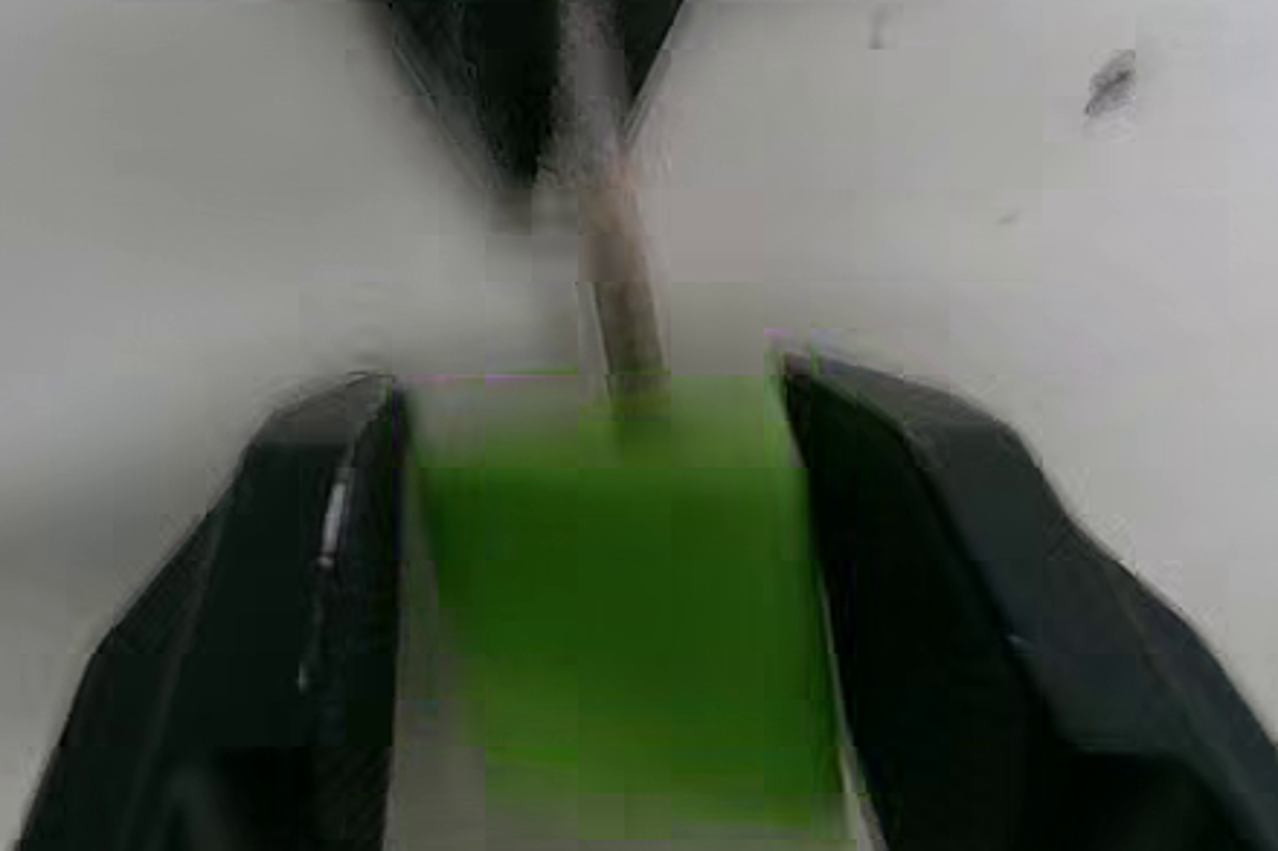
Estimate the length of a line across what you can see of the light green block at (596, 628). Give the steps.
Real span ~ 2.9 cm
Edges: (445, 650), (821, 596)
Apparent span = sqrt((821 - 445)**2 + (650 - 596)**2) = 380 px
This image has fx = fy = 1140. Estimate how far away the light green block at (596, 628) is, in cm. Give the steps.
Distance from the camera = focal length * real span / apparent span = 1140 * 2.9 / 380 = 8.7 cm
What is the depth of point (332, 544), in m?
0.07
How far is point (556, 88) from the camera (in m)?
0.09
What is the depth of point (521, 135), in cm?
8.7
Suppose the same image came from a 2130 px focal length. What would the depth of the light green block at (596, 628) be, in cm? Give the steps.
Distance from the camera = focal length * real span / apparent span = 2130 * 2.9 / 380 = 16.3 cm
